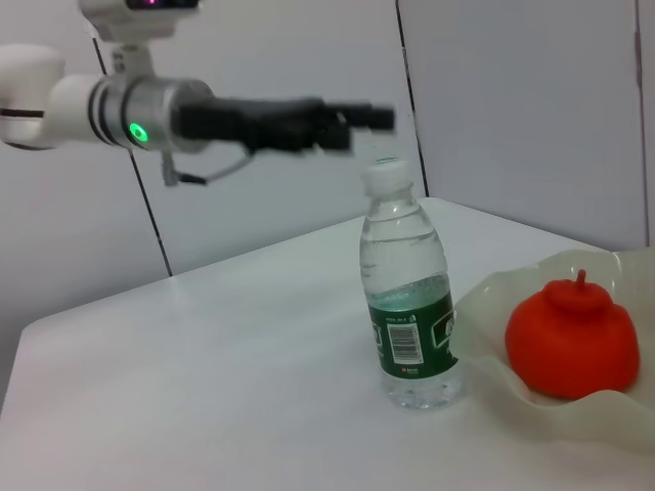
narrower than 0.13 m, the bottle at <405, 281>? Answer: Yep
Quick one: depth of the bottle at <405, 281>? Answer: Approximately 42.1 cm
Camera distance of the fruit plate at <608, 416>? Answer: Approximately 34.5 cm
